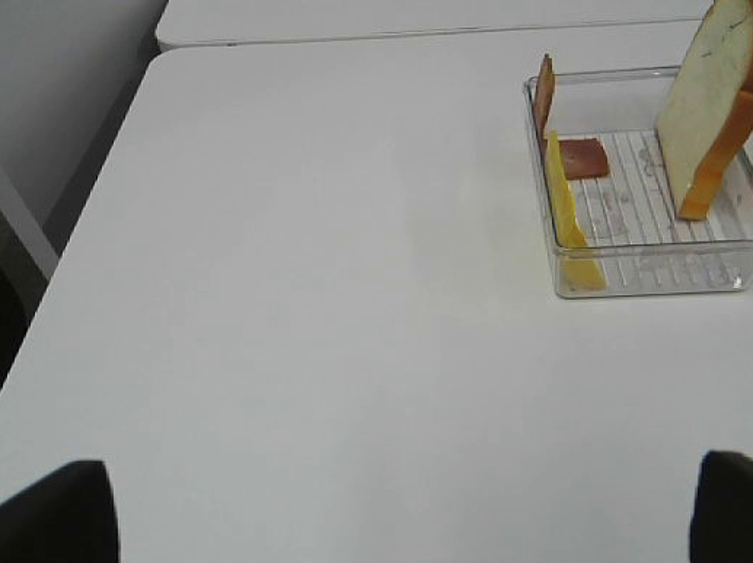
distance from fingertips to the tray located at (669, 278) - 376 millimetres
